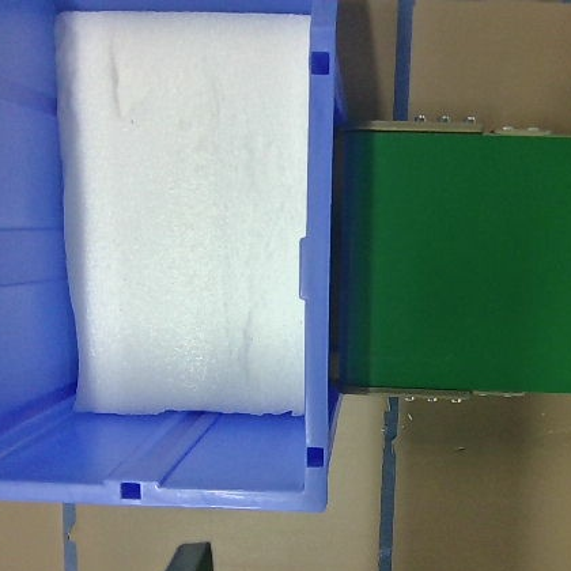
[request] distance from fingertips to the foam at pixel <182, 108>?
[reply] Approximately 32.7 centimetres.
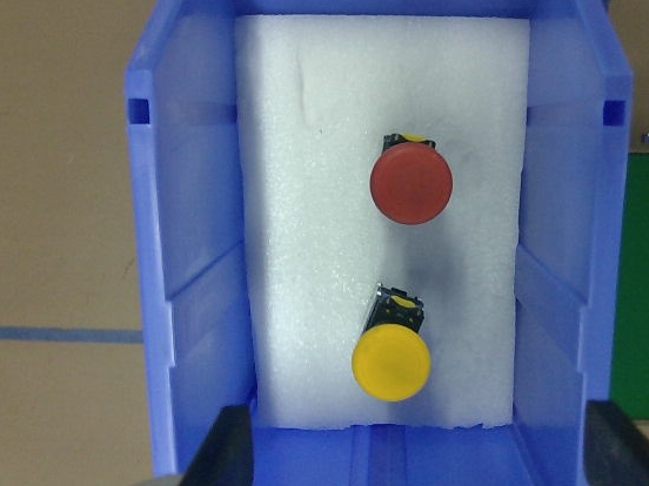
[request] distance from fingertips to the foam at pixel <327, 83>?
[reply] Approximately 20.9 centimetres.
